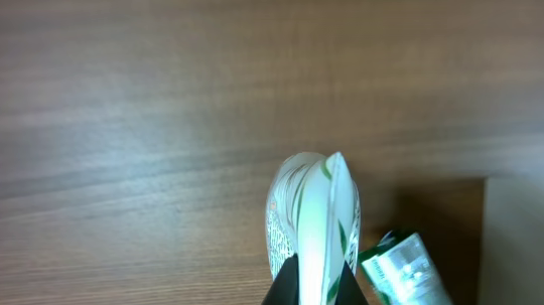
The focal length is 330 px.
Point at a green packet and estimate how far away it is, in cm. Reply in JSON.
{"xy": [397, 267], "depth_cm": 26.8}
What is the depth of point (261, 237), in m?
0.292
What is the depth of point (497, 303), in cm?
27.7
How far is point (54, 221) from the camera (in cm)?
27.9
